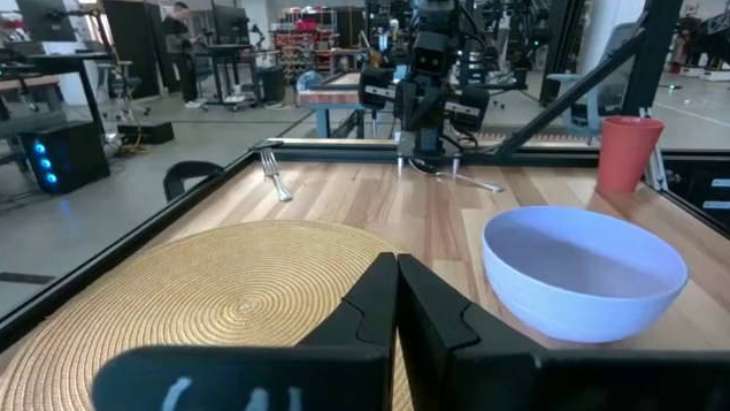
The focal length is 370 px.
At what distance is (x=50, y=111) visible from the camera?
3.627 m

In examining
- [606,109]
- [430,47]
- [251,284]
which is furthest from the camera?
[606,109]

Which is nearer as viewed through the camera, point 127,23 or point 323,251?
point 323,251

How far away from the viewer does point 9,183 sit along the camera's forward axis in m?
3.494

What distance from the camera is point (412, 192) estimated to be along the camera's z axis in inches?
26.12

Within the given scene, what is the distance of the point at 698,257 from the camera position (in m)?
0.444

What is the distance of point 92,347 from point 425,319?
0.387 metres

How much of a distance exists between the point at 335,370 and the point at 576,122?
86.3cm

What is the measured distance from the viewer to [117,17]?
4327 mm

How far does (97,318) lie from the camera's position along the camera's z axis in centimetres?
37.3

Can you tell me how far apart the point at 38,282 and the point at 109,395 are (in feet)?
8.735

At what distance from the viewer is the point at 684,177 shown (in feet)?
2.332

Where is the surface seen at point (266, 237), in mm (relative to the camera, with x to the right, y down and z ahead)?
(-138, 45, 520)

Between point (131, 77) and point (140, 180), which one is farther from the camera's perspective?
point (131, 77)

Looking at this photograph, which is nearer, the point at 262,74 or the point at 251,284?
the point at 251,284

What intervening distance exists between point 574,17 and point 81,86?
485.7cm

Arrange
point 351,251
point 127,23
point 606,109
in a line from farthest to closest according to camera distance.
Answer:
point 127,23
point 606,109
point 351,251

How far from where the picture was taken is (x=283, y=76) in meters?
5.108

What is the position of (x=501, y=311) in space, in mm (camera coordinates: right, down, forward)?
(136, 105, 366)

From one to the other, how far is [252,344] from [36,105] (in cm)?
446.6

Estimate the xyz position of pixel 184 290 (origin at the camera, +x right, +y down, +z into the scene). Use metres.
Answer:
(-0.201, 0.095, 0.413)

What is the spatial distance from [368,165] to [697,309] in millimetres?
585

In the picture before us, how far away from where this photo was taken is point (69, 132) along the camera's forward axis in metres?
3.246
